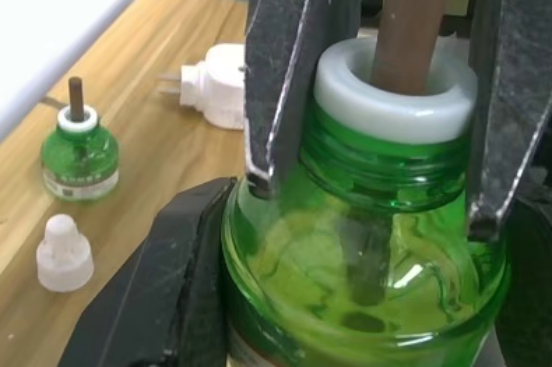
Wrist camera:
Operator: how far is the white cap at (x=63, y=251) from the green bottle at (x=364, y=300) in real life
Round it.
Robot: approx. 22 centimeters
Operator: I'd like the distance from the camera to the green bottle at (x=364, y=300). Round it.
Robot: approx. 7 centimeters
